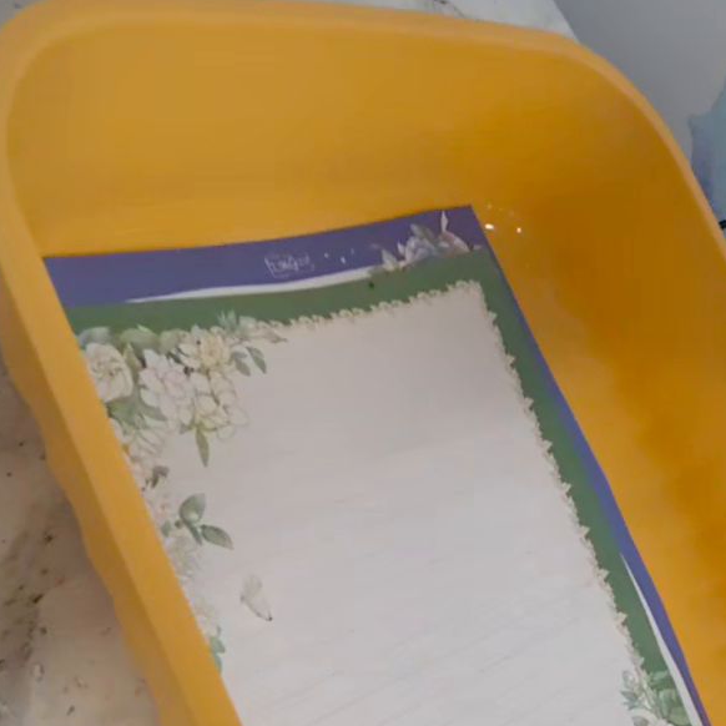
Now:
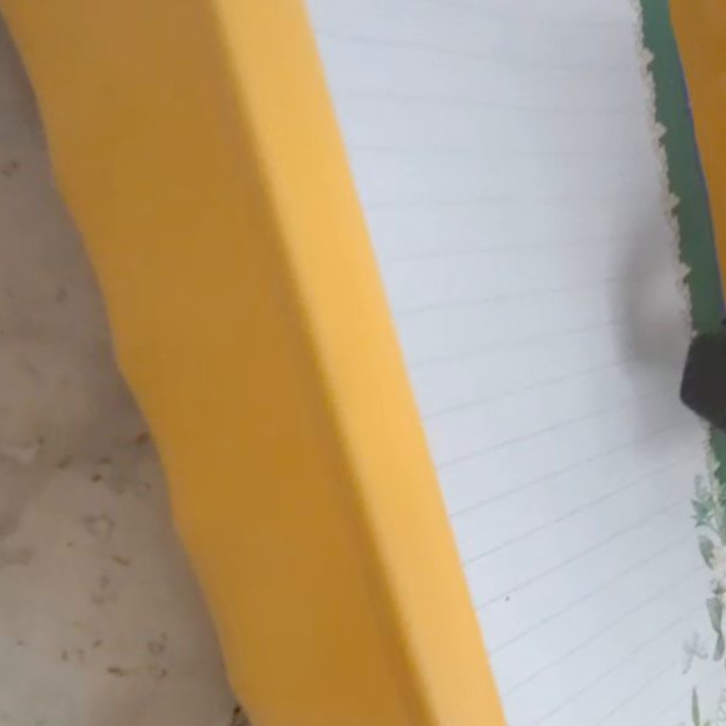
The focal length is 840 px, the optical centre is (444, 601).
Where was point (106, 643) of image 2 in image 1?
out of view
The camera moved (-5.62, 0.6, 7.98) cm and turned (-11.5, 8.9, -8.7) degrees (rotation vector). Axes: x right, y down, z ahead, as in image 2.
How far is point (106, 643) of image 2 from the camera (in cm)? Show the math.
In image 1: out of view, so can't triangulate
Depth by eye ≈ 12.2 cm
